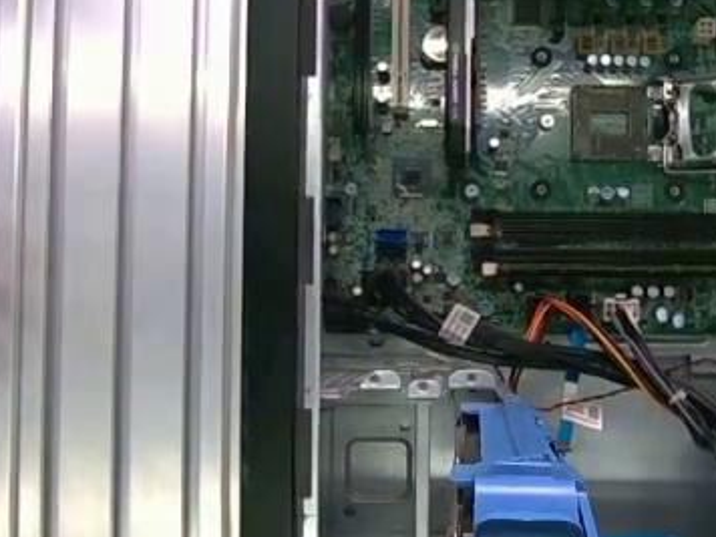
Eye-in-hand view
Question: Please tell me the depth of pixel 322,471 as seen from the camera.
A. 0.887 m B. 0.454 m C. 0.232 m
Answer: B

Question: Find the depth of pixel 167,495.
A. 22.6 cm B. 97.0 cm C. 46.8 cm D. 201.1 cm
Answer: C

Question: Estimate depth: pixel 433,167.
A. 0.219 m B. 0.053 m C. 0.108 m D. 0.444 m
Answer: D

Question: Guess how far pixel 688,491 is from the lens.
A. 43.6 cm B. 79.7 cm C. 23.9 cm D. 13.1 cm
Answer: A

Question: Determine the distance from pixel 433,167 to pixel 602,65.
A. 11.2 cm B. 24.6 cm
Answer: A

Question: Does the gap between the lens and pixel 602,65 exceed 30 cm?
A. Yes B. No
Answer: A

